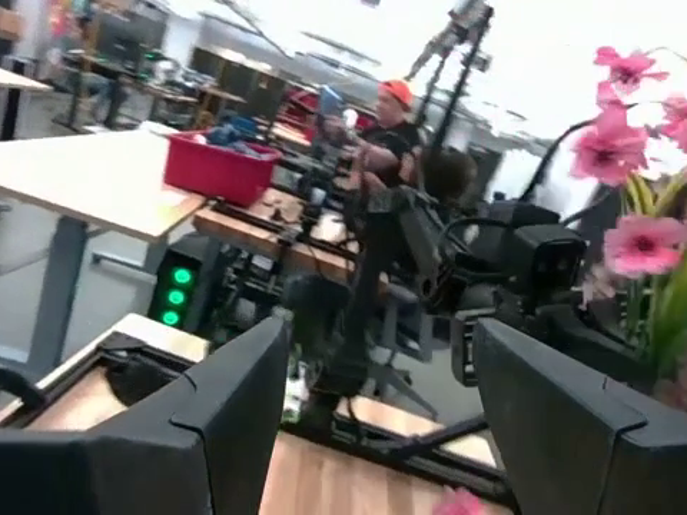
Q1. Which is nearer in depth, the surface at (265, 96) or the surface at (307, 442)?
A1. The surface at (307, 442)

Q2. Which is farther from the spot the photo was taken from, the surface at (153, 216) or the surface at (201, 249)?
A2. The surface at (201, 249)

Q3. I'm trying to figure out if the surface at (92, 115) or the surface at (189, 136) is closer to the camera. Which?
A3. The surface at (189, 136)

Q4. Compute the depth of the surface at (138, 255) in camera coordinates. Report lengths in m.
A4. Approx. 3.16 meters

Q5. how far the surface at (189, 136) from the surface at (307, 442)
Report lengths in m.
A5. Approx. 1.64 meters

